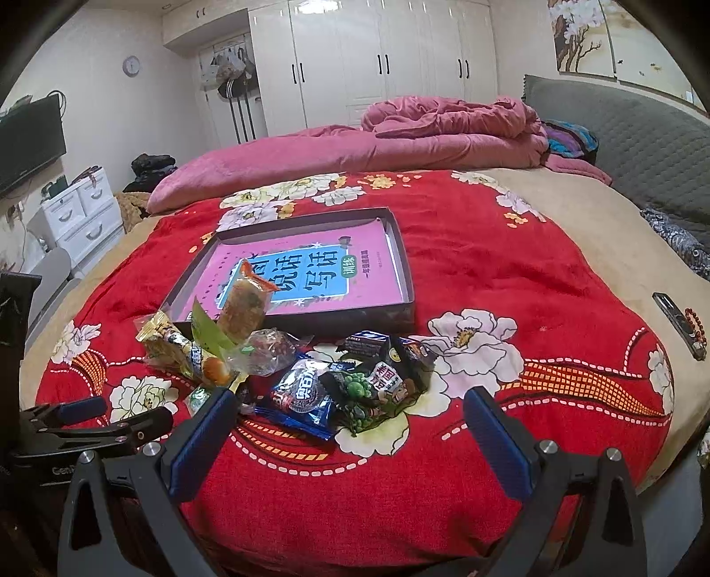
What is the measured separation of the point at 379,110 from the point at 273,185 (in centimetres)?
59.8

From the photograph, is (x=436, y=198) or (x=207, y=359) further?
(x=436, y=198)

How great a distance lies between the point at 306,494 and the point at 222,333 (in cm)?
15.0

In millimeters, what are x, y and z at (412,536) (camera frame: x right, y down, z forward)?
(38, 141, 124)

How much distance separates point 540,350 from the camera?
209 mm

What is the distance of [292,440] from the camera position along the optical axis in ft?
0.602

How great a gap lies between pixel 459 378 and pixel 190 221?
646mm

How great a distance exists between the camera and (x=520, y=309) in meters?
0.248

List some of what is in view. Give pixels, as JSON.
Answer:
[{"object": "shallow box", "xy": [400, 249]}]

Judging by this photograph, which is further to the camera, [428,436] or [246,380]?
[246,380]

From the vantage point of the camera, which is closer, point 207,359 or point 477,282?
point 207,359

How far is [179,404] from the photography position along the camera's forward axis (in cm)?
21.2

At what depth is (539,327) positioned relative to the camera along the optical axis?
227 millimetres

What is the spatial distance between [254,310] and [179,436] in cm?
16.2

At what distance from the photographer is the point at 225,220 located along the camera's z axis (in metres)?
0.509

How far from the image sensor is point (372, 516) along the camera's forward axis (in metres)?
0.137

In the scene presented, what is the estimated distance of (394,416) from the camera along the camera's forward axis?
18.9cm

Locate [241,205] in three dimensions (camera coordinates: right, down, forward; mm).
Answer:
(-264, -252, 578)
